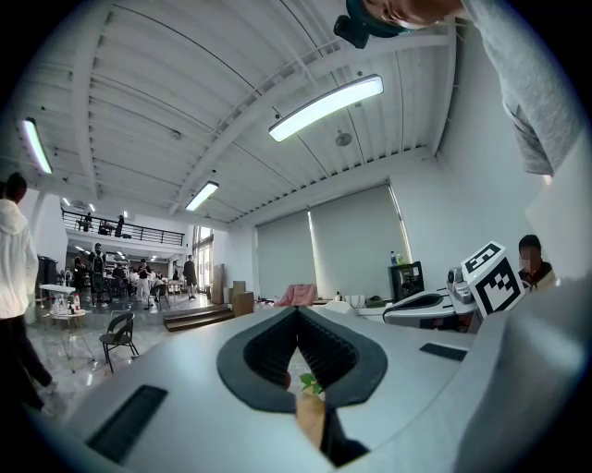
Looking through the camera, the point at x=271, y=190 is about 2.95 m away.
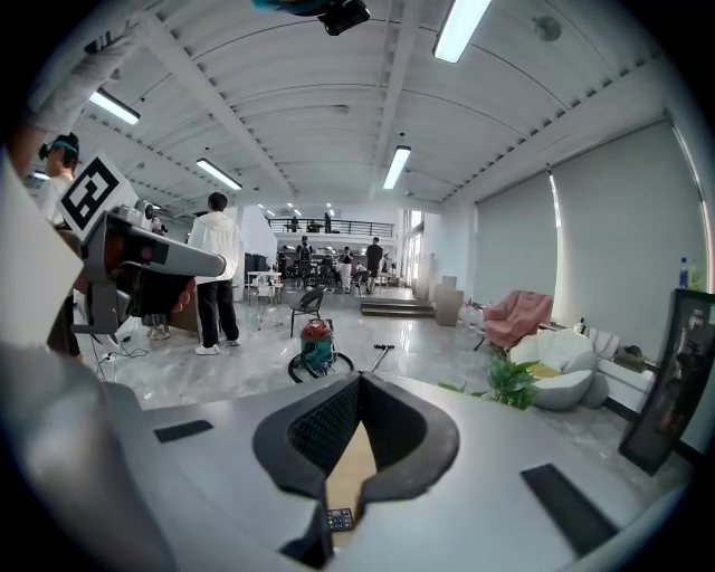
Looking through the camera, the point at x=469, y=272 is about 3.02 m away.
